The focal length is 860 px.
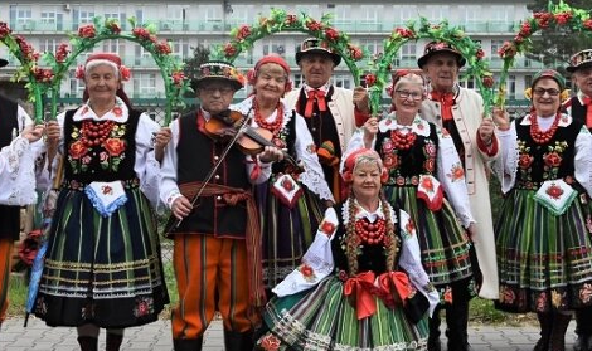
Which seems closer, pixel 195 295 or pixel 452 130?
pixel 195 295

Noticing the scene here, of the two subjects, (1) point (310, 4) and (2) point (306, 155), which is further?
(1) point (310, 4)

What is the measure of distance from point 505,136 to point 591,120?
65 cm

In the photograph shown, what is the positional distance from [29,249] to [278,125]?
1.78 m

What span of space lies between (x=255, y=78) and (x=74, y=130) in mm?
1234

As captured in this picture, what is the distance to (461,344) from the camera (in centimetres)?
625

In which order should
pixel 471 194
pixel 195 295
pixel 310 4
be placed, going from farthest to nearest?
pixel 310 4, pixel 471 194, pixel 195 295

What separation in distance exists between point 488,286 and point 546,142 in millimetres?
1095

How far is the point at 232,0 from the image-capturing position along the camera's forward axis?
59.6m

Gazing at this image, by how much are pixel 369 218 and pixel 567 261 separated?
154 centimetres

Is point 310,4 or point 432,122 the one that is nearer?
point 432,122

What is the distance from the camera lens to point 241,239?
528cm

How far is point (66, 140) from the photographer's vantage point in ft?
17.5

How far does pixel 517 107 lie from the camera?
25.8 ft

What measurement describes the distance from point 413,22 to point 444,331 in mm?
2698

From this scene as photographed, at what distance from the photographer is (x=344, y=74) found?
119 ft

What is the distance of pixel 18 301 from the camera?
825cm

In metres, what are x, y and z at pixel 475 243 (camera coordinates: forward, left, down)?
(6.21, -1.29, 0.49)

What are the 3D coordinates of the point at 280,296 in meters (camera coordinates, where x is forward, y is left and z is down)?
(5.28, 0.10, 0.74)

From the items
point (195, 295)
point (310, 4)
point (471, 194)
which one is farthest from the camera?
point (310, 4)

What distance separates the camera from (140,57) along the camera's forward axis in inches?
1750

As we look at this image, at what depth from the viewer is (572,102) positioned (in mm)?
6264

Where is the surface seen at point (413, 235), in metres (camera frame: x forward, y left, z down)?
(5.45, -0.74, 0.38)
